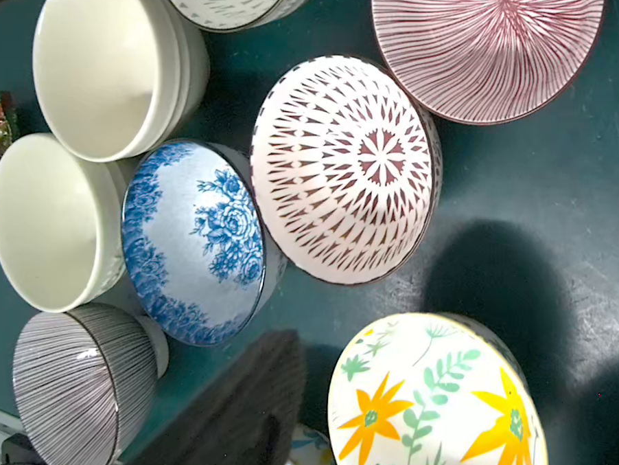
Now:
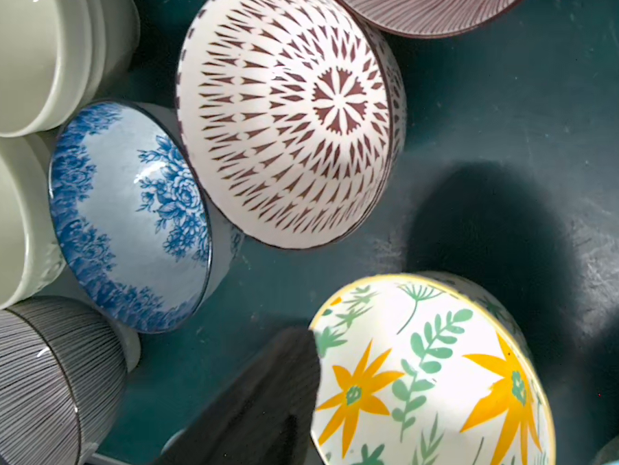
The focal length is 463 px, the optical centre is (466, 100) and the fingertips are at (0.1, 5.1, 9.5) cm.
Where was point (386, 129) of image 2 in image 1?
[423, 187]
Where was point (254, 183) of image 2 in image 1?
[305, 222]
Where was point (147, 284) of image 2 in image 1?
[194, 300]
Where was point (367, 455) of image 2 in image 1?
out of view
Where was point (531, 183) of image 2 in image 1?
[540, 243]
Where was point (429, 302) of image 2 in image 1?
[443, 340]
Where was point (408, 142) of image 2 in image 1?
[441, 200]
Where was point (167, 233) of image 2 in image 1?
[213, 256]
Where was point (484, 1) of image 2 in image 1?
[515, 95]
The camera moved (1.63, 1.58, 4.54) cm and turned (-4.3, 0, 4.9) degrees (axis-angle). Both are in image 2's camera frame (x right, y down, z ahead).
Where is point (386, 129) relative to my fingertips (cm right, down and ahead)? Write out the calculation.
Same point in image 1: (423, 187)
Lens distortion: small
Corrected for the turn = (423, 187) rotated by (4.3, 0, -4.9) degrees = (430, 155)
Shift in x = 430 - 386 = 44 px
Pixels from centre = 430 - 466 = -36 px
Depth = (focal length × move right - pixels from centre × move ahead) / shift = (463 × 1.63 - (-36) × 4.54) / 44 = (754.69 - (-163.44)) / 44 = 918.13 / 44 = 20.9 cm
Right of the camera = (x - centre x) × depth / focal length = (386 - 466) × 20.9 / 463 = -3.6 cm
Down from the camera = (y - centre y) × depth / focal length = (129 - 100) × 20.9 / 463 = 1.3 cm
From the fingertips = (right, down, depth) - fingertips = (-3.6, 1.3, 20.9) - (0.1, 5.1, 9.5) = (-3.7, -3.8, 11.4) cm
Between the fingers? no
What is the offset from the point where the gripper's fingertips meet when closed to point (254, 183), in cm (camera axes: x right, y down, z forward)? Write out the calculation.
Same point in image 1: (305, 222)
Lens distortion: small
Corrected for the turn = (305, 222) rotated by (4.3, 0, -4.9) degrees = (317, 199)
Shift in x = 317 - 254 = 63 px
Pixels from centre = 317 - 466 = -149 px
Depth = (focal length × move right - pixels from centre × move ahead) / shift = (463 × 1.63 - (-149) × 4.54) / 63 = (754.69 - (-676.46)) / 63 = 1431.15 / 63 = 22.7 cm
Right of the camera ≈ -10.4 cm
Down from the camera ≈ 3.8 cm
From the fingertips = (right, down, depth) - fingertips = (-10.4, 3.8, 22.7) - (0.1, 5.1, 9.5) = (-10.5, -1.3, 13.2) cm
Between the fingers? no
